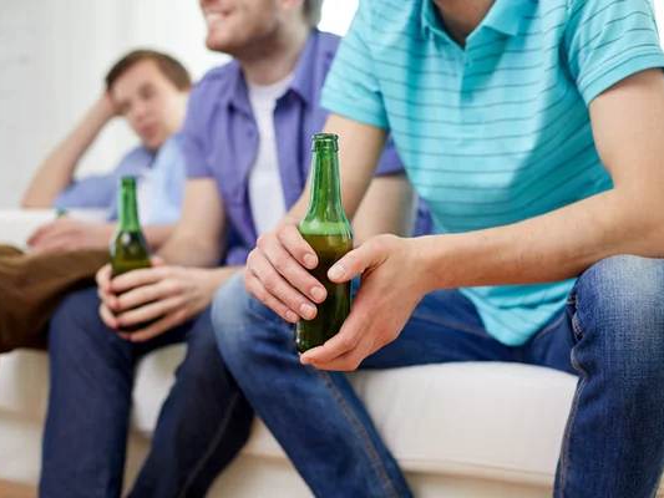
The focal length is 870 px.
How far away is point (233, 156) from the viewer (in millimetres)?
1558

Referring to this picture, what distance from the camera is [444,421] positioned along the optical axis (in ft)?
3.58

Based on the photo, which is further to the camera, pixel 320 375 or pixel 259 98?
pixel 259 98

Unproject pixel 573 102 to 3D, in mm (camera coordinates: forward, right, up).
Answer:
(1045, 292, 177)

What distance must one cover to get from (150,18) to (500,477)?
2.69m

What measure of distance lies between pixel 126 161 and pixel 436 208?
4.19ft

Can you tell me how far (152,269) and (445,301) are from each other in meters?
0.44

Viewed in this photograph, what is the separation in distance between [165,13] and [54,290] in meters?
2.19

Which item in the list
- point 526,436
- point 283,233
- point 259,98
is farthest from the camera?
point 259,98

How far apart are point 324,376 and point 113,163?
2570mm

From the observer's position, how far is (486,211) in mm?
1135

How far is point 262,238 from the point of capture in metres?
0.90

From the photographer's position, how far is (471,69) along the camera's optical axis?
3.65 ft

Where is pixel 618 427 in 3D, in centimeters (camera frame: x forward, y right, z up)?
(82, 27, -17)

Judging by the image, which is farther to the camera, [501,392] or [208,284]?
[208,284]

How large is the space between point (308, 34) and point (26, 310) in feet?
2.32

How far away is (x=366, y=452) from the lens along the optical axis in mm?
1070

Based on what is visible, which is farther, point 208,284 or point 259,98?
point 259,98

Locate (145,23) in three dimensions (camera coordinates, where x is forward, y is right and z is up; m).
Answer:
(3.32, -0.71, 0.86)

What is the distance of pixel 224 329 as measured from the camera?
3.62 ft

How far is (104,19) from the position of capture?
3.37m

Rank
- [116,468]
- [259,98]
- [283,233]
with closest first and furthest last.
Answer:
[283,233] < [116,468] < [259,98]

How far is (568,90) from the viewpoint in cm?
103
